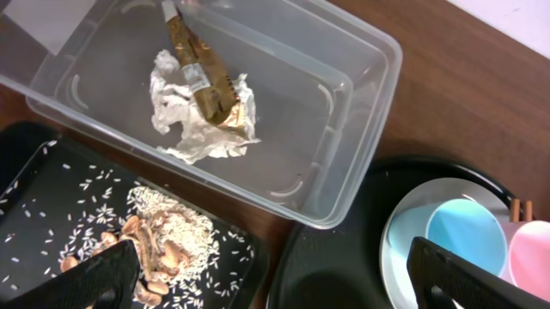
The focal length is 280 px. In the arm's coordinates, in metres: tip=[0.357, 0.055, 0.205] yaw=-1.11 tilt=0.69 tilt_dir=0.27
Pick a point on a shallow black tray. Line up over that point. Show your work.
Shallow black tray: at (327, 275)
Spot straight below the gripper: (244, 227)
Error right in the picture ~ 0.093 m
Error up in the picture ~ -0.051 m
Picture right, in the arm's axes = (cos(yaw), sin(yaw)) = (cos(-1.11), sin(-1.11)) = (0.445, -0.896)
Picture up, in the arm's axes = (-sin(yaw), cos(yaw)) = (0.896, 0.445)
Move = error right * picture right + error up * picture up = 0.093 * (0.445, -0.896) + (-0.051) * (0.896, 0.445) = (-0.004, -0.106) m
Goal = tip + move = (0.357, 0.055) + (-0.004, -0.106) = (0.353, -0.051) m
Distance to move = sqrt((-0.004)**2 + (-0.106)**2) = 0.106 m
Lined up before moving (within 0.02 m)? 0.106 >= 0.02, so no
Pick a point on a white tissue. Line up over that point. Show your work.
White tissue: at (207, 141)
Spot straight below the gripper: (244, 227)
Error right in the picture ~ -0.040 m
Error up in the picture ~ 0.082 m
Picture right, in the arm's axes = (cos(yaw), sin(yaw)) = (cos(-1.11), sin(-1.11)) = (0.445, -0.896)
Picture up, in the arm's axes = (-sin(yaw), cos(yaw)) = (0.896, 0.445)
Move = error right * picture right + error up * picture up = -0.040 * (0.445, -0.896) + 0.082 * (0.896, 0.445) = (0.056, 0.072) m
Goal = tip + move = (0.357, 0.055) + (0.056, 0.072) = (0.413, 0.127) m
Distance to move = sqrt(0.056**2 + 0.072**2) = 0.091 m
Lined up before moving (within 0.02 m)? 0.091 >= 0.02, so no
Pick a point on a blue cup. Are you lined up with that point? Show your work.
Blue cup: at (455, 222)
Spot straight below the gripper: (244, 227)
Error right in the picture ~ 0.208 m
Error up in the picture ~ 0.007 m
Picture right, in the arm's axes = (cos(yaw), sin(yaw)) = (cos(-1.11), sin(-1.11)) = (0.445, -0.896)
Picture up, in the arm's axes = (-sin(yaw), cos(yaw)) = (0.896, 0.445)
Move = error right * picture right + error up * picture up = 0.208 * (0.445, -0.896) + 0.007 * (0.896, 0.445) = (0.099, -0.183) m
Goal = tip + move = (0.357, 0.055) + (0.099, -0.183) = (0.456, -0.128) m
Distance to move = sqrt(0.099**2 + (-0.183)**2) = 0.208 m
Lined up (within 0.02 m)? 0.208 >= 0.02, so no
